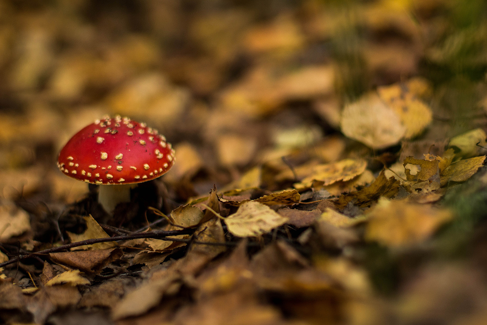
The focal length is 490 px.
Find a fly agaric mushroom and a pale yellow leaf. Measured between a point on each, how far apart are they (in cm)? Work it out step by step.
Fly agaric mushroom: at (116, 157), depth ≈ 32.7 cm
Pale yellow leaf: at (372, 123), depth ≈ 34.7 cm
Offset in the image plane ≈ 17.9 cm
Depth offset = 34.7 - 32.7 = 2.0 cm
Straight-line distance = √(offset in the image plane² + depth offset²) = √(17.9² + 2.0²) = 18.0 cm
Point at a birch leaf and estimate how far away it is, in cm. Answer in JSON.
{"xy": [253, 219], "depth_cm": 26.8}
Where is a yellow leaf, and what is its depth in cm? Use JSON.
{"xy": [403, 222], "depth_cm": 22.6}
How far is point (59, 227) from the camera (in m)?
0.36
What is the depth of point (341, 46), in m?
0.37
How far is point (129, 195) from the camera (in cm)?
36.8
